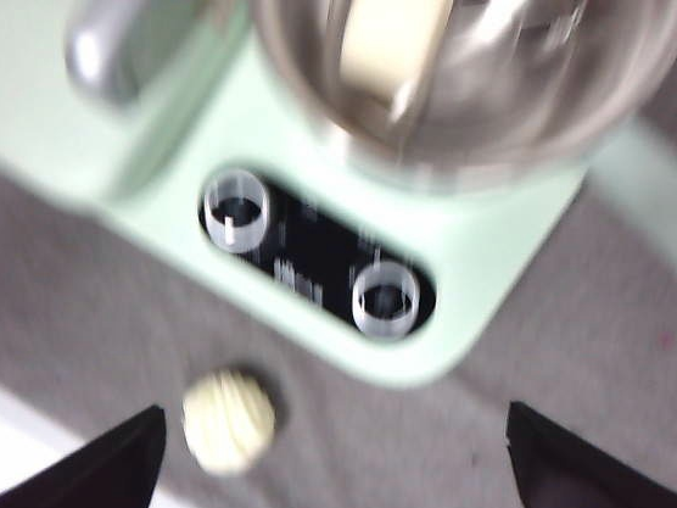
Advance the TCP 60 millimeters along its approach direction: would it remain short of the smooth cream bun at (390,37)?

Yes.

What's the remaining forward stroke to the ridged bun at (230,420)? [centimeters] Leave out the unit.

16.9

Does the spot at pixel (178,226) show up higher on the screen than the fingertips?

Yes.

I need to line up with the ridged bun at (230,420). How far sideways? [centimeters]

left 6.2

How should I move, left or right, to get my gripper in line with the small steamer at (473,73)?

right

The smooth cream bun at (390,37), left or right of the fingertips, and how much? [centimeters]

right 2.0

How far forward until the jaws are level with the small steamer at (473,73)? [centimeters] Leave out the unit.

15.0

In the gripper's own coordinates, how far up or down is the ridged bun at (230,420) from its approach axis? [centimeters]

down 11.6

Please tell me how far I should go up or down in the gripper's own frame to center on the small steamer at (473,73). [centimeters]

up 7.3

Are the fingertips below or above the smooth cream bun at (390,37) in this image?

Below.

